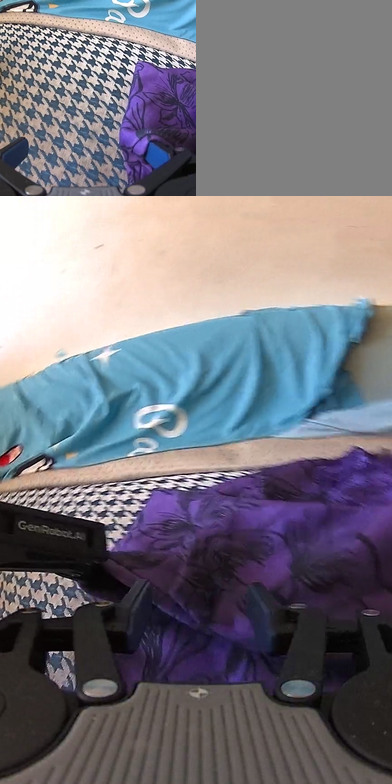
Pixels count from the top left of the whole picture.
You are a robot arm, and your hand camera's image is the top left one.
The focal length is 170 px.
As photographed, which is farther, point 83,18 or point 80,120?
point 83,18

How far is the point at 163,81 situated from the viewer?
0.215 m

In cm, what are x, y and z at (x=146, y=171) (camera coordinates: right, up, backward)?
(5.3, -7.8, -16.6)

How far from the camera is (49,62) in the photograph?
0.258m

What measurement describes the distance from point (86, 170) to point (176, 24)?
0.294m

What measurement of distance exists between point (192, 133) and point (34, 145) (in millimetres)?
185

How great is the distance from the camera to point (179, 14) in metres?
0.274

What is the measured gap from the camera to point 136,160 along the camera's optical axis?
0.171 meters

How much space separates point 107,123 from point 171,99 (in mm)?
88

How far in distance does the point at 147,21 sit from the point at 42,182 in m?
0.312

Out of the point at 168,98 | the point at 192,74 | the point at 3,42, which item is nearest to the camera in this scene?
the point at 168,98

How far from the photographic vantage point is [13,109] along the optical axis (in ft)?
0.687

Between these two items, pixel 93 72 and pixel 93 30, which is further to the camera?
pixel 93 30

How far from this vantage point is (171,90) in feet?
0.687

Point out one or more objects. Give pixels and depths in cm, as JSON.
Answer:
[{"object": "houndstooth-patterned woven mat", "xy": [43, 82], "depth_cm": 23.7}]

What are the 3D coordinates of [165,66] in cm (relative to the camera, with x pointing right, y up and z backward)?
(11.3, 5.2, -26.9)

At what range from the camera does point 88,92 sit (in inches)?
9.18

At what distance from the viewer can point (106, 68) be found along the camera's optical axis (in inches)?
10.11
